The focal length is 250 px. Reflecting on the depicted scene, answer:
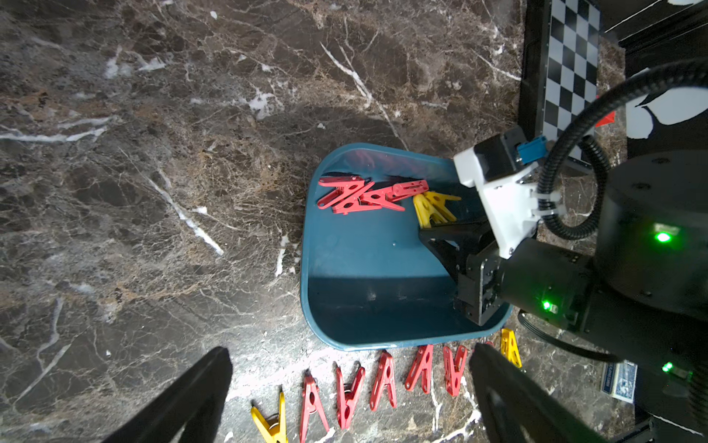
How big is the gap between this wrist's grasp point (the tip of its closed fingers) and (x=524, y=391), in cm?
5.6

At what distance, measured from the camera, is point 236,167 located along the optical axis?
238mm

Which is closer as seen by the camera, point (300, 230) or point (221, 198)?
point (221, 198)

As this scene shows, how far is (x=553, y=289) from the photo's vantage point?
18.2 centimetres

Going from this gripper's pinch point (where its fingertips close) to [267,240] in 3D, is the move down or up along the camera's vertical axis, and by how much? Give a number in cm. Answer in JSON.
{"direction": "up", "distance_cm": 2.7}

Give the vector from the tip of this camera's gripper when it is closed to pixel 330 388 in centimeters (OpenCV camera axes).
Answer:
(-1.8, 12.2, 16.9)

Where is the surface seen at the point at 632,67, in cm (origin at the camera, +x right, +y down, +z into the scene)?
(60.3, -29.2, 52.4)

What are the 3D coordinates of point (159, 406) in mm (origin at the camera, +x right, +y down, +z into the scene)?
(-50, 48, 66)

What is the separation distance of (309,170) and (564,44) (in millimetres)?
449

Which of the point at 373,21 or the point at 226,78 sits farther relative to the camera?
the point at 373,21

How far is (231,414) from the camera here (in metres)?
0.229

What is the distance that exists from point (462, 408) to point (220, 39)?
0.491m

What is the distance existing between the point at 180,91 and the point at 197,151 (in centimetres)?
5.2

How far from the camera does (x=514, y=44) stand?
1.284 feet

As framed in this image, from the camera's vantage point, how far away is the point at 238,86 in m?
0.241

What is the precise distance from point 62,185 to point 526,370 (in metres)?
0.578

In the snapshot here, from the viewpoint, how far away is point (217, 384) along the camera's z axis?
8.6 cm

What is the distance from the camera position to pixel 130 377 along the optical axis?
8.01 inches

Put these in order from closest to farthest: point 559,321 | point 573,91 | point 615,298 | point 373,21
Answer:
point 615,298, point 559,321, point 373,21, point 573,91

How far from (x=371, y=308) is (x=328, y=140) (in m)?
0.180

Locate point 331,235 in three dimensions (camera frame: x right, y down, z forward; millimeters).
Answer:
(-17, 20, 267)

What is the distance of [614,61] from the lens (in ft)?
1.637

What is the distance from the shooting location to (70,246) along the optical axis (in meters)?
0.193

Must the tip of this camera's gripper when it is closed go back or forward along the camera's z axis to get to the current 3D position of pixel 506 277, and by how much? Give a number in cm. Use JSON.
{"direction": "forward", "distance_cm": 11.1}

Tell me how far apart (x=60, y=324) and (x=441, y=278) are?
364mm

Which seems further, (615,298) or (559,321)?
(559,321)

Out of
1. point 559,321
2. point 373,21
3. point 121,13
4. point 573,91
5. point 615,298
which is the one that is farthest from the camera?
point 573,91
